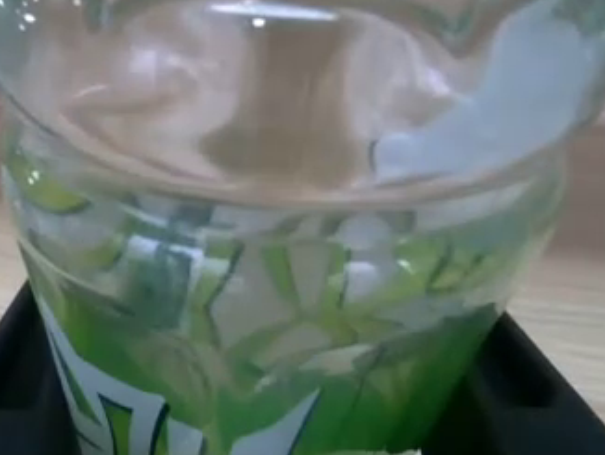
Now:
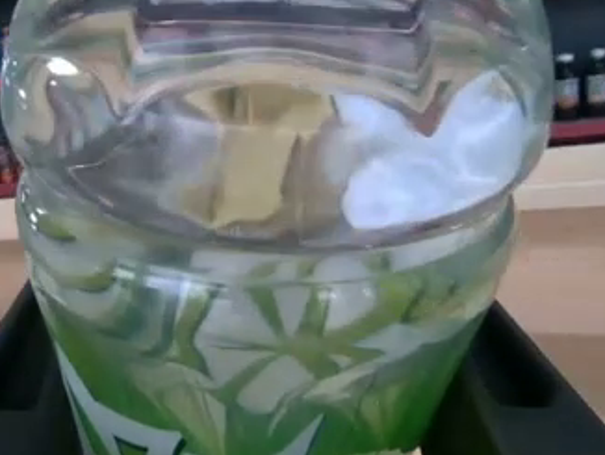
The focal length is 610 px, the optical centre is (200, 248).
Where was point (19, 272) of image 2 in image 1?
out of view
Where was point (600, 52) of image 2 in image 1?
out of view
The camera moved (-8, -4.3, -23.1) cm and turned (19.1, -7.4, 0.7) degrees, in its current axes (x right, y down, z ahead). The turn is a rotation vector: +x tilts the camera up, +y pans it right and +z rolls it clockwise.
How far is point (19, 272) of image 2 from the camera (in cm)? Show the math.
Match in image 1: out of view, so can't triangulate
Depth by eye ≈ 83.0 cm
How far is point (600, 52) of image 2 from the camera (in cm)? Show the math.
Match in image 1: out of view, so can't triangulate
Depth by eye ≈ 172.4 cm
